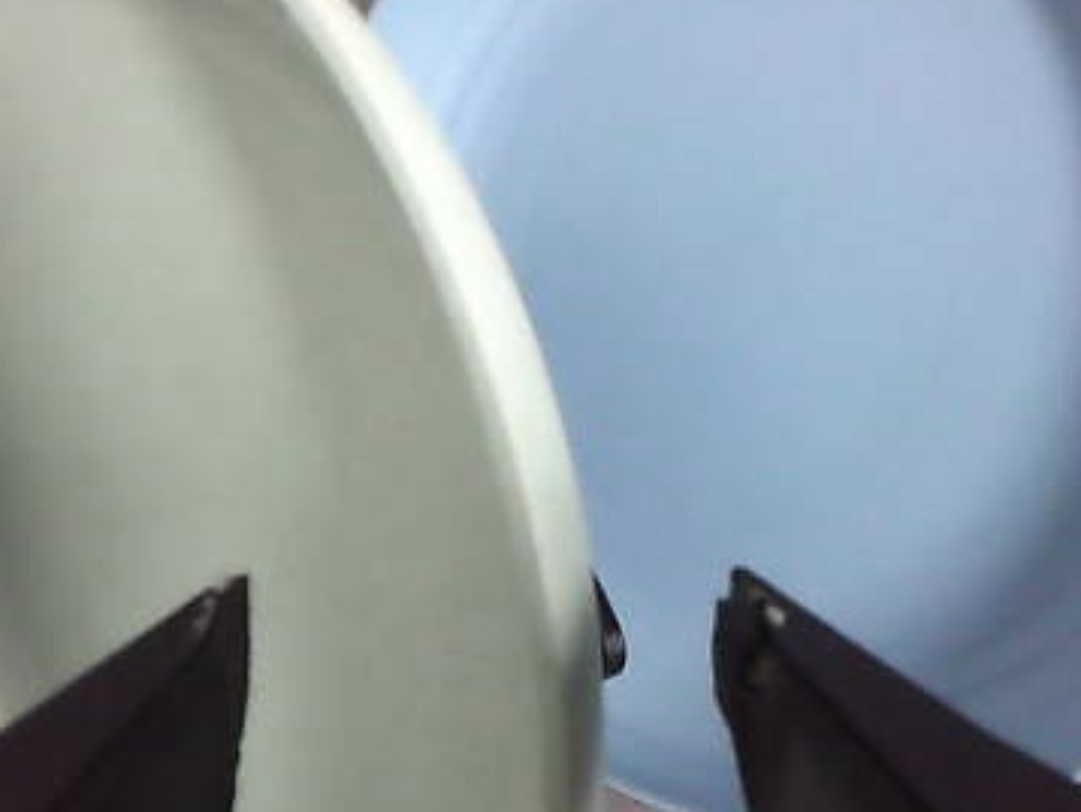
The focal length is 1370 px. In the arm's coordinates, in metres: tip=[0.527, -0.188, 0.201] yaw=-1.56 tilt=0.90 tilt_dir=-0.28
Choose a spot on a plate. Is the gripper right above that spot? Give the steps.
Plate: at (883, 128)
Where the gripper would land: (488, 621)
Error right in the image ≈ 0.097 m
Error up in the image ≈ 0.119 m
Image right, in the arm's axes = (cos(yaw), sin(yaw)) = (cos(-1.56), sin(-1.56)) = (0.011, -1.000)
Image up, in the arm's axes = (-sin(yaw), cos(yaw)) = (1.000, 0.011)
Move = error right × image right + error up × image up = 0.097 × (0.011, -1.000) + 0.119 × (1.000, 0.011) = (0.120, -0.096) m
New position = tip + move = (0.527, -0.188) + (0.120, -0.096) = (0.647, -0.284) m
Distance to move = √(0.120² + (-0.096)²) = 0.154 m
Lined up (within 0.02 m)? 0.154 ≥ 0.02, so no
